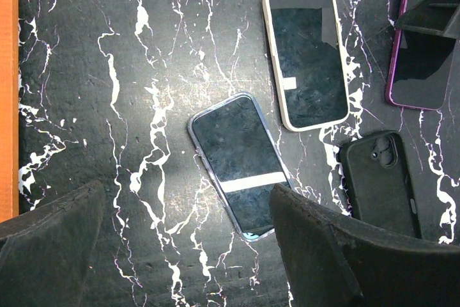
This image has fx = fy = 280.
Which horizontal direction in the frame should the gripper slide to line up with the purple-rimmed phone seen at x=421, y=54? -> Right.
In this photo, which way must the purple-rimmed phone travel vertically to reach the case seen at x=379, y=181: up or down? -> Down.
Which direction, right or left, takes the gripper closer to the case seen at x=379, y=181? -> Right.
